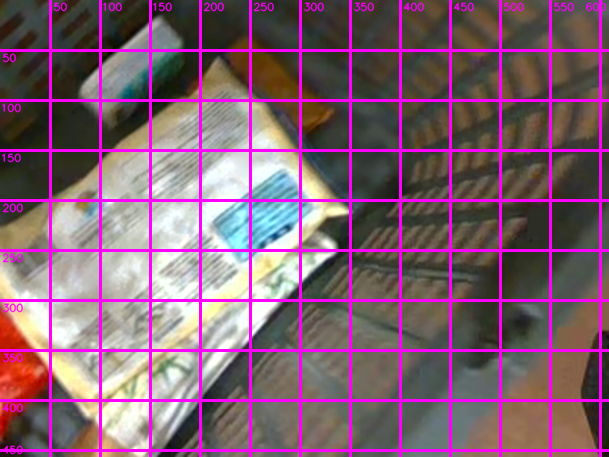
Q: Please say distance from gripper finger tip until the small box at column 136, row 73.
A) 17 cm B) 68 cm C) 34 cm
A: C
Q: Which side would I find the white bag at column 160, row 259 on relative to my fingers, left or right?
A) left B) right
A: A
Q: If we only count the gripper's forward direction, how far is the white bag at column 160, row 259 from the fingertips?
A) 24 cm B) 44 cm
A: A
